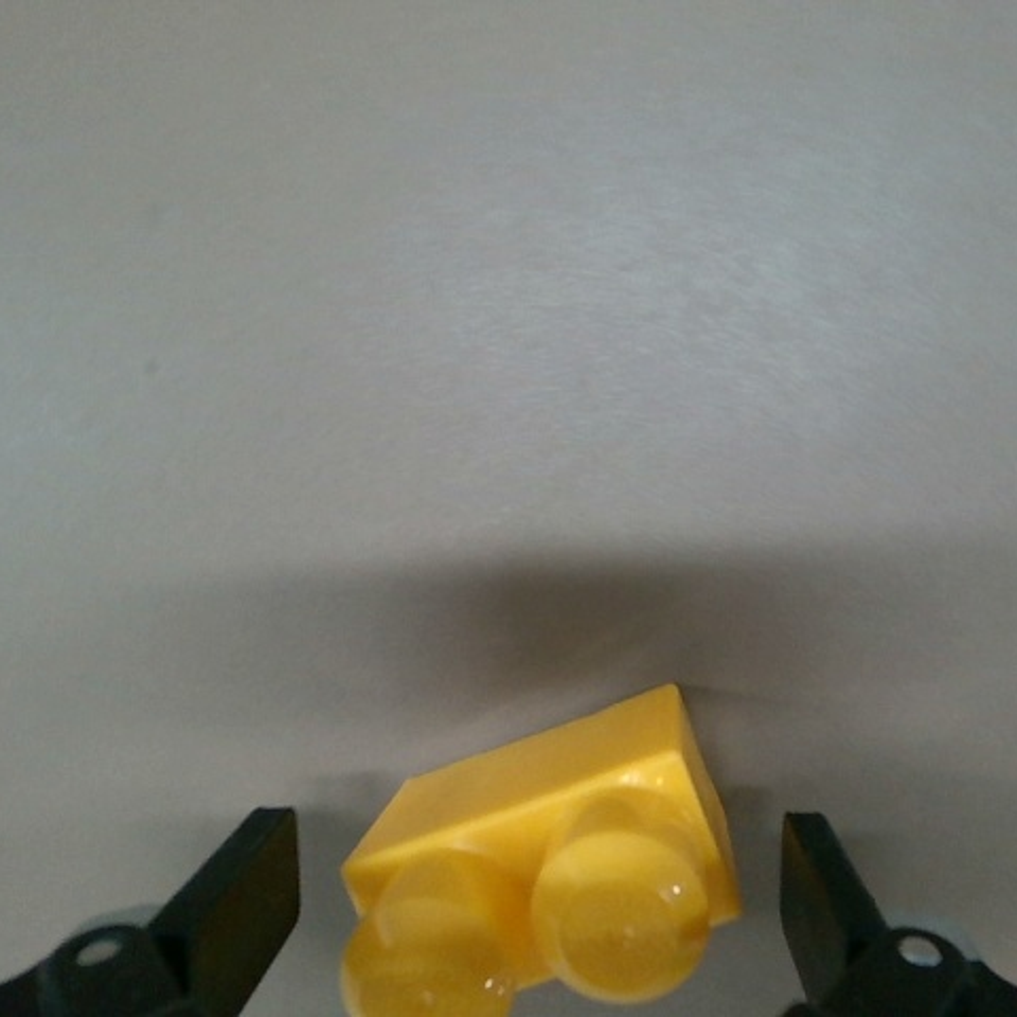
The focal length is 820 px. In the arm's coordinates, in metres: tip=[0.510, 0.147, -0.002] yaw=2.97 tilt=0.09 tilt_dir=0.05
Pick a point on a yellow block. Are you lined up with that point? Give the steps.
Yellow block: pixel (547, 878)
Spot straight below the gripper: (544, 828)
Offset right in the image ≈ 0.008 m
Offset up in the image ≈ 0.014 m (measured parallel to the ground, though from here the point appears below the landing spot)
Image right, in the arm's axes = (cos(yaw), sin(yaw)) = (cos(2.97), sin(2.97)) = (-0.985, 0.171)
Image up, in the arm's axes = (-sin(yaw), cos(yaw)) = (-0.171, -0.985)
Move = offset right × image right + offset up × image up = 0.008 × (-0.985, 0.171) + 0.014 × (-0.171, -0.985) = (-0.010, -0.012) m
Goal = tip + move = (0.510, 0.147) + (-0.010, -0.012) = (0.500, 0.135) m
Distance to move = √((-0.010)² + (-0.012)²) = 0.016 m
Lined up (within 0.02 m)? 0.016 < 0.02, so yes
